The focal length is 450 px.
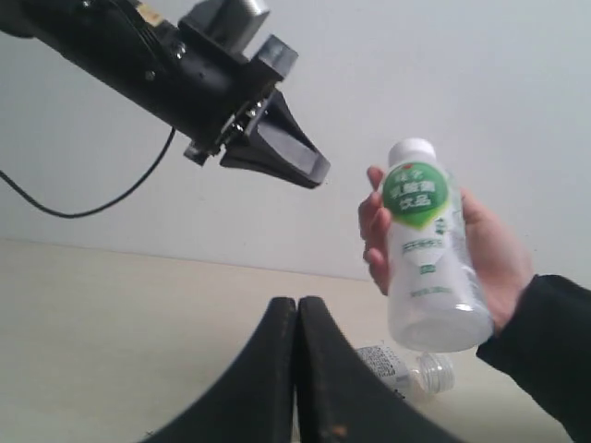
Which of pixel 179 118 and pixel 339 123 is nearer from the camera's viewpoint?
pixel 179 118

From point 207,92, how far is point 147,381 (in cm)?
34.9

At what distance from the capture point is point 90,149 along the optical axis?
811 millimetres

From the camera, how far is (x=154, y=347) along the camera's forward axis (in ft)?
1.829

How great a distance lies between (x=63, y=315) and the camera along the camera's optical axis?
0.636m

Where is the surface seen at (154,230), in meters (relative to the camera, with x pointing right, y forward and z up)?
(-0.251, 0.820, -0.050)

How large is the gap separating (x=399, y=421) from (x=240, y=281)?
66.3cm

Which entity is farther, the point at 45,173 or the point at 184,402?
the point at 45,173

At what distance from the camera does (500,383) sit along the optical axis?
0.480 metres

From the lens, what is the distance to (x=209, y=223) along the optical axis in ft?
2.550

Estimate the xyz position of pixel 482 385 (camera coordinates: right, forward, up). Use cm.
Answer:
(19.6, 47.9, -19.1)

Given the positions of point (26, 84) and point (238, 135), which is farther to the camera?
point (26, 84)

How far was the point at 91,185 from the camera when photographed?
83.5 centimetres

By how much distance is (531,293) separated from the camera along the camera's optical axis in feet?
0.982

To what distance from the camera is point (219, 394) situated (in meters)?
0.073

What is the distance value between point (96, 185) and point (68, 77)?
19.0 centimetres

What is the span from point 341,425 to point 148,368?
511mm

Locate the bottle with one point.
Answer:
(425, 250)
